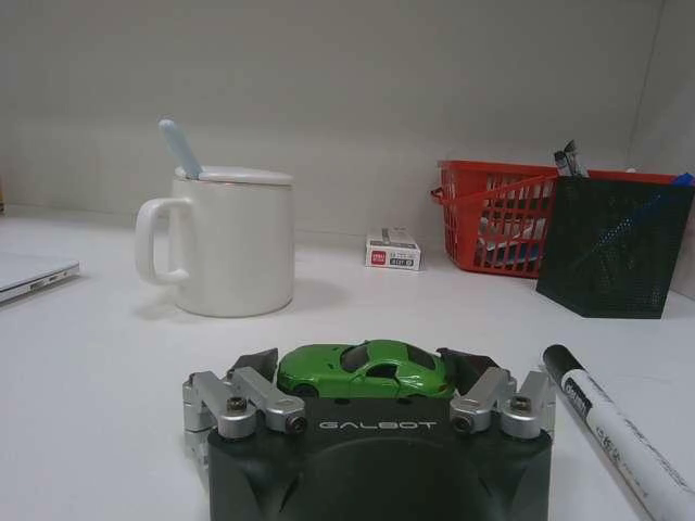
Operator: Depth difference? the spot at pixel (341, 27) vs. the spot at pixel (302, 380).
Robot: 38.8 centimeters
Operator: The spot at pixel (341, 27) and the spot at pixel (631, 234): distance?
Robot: 44.4 centimeters
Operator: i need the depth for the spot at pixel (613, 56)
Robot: 53.4 centimeters
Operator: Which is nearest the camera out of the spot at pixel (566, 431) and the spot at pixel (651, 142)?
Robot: the spot at pixel (566, 431)
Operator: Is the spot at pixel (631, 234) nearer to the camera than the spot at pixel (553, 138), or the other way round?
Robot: the spot at pixel (631, 234)
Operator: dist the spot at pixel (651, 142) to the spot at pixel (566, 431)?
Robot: 48.2 centimeters
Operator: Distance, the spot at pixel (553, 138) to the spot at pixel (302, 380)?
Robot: 53.5 centimeters
